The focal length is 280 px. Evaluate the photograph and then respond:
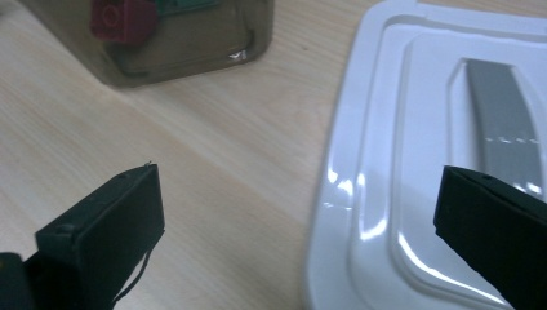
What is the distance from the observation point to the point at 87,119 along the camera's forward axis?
0.599 ft

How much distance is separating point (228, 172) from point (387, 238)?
0.292ft

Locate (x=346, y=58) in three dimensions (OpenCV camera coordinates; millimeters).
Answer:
(52, -68, 199)

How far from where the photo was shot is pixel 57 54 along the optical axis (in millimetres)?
214

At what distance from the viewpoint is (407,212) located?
0.454ft

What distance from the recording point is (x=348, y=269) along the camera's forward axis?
0.414 feet

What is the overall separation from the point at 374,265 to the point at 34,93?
24.3 cm

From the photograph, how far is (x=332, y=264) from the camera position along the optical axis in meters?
0.127

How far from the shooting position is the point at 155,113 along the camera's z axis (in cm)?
18.3

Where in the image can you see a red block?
(120, 20)

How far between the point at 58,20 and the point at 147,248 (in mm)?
148

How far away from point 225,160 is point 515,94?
0.175 m

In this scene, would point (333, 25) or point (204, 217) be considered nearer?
point (204, 217)

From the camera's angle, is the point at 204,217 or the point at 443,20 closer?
the point at 204,217

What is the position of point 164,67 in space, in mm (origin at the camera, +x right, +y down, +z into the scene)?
(-77, -62, 199)

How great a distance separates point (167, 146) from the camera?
170mm

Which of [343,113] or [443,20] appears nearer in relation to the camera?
[343,113]

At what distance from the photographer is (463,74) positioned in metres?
0.181
